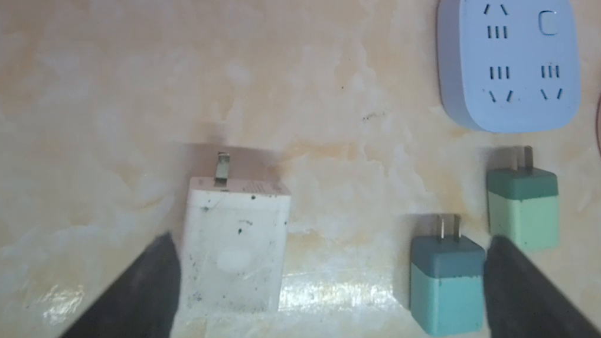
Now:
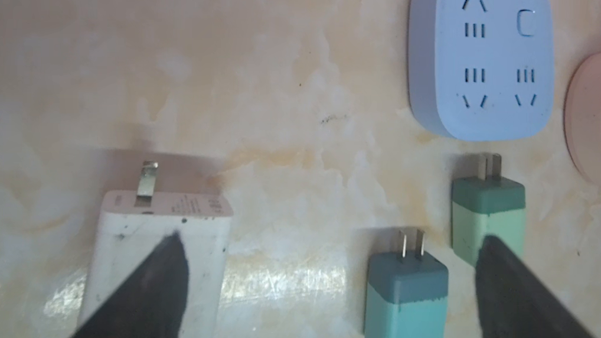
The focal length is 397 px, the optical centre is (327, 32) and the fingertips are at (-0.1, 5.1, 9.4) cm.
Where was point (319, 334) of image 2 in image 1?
[369, 307]
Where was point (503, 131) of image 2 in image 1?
[531, 123]
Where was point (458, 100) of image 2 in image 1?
[485, 96]
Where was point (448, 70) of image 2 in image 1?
[473, 68]
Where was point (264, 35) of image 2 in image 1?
[310, 46]
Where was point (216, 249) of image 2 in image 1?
[279, 222]
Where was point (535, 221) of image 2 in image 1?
[573, 211]
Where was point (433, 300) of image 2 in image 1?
[471, 277]
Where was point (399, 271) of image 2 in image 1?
[438, 250]
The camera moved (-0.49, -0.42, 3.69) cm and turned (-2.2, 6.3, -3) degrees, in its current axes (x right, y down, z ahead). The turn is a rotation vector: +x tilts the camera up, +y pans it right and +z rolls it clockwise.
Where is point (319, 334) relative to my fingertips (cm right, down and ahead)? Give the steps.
Same point in image 1: (369, 307)
Lens distortion: small
With the camera's turn undone = (369, 307) rotated by (2.2, -6.3, 3) degrees = (311, 285)
Disparity in y = 285 - 334 = -49 px
Pixels from centre = 285 - 32 = 253 px
Depth = (focal length * move down - pixels from centre * move ahead) / disparity = (397 * (-0.42) - 253 * 3.69) / (-49) = (-166.74 - 933.57) / (-49) = -1100.31 / (-49) = 22.5 cm
Right of the camera ≈ -0.5 cm
Down from the camera ≈ 16.0 cm
Offset = (right, down, depth) - fingertips = (-0.5, 16.0, 22.5) - (-0.1, 5.1, 9.4) = (-0.4, 10.9, 13.1) cm
Between the fingers? no
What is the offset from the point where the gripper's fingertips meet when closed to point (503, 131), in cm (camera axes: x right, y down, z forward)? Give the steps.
Same point in image 1: (531, 123)
Lens distortion: small
With the camera's turn undone = (531, 123) rotated by (2.2, -6.3, 3) degrees = (473, 112)
Disparity in x = 473 - 503 = -30 px
Pixels from centre = 473 - 327 = 146 px
Depth = (focal length * move right - pixels from centre * move ahead) / disparity = (397 * (-0.49) - 146 * 3.69) / (-30) = (-194.53 - 538.74) / (-30) = -733.27 / (-30) = 24.4 cm
Right of the camera ≈ 10.9 cm
Down from the camera ≈ 5.7 cm
Offset = (right, down, depth) - fingertips = (10.9, 5.7, 24.4) - (-0.1, 5.1, 9.4) = (11.0, 0.6, 15.0) cm
Between the fingers? no
